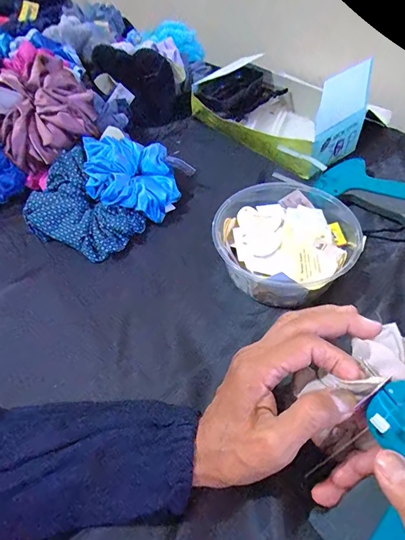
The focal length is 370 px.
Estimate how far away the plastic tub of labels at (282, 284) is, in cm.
39.4
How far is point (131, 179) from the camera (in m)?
0.44
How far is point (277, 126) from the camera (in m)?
0.47
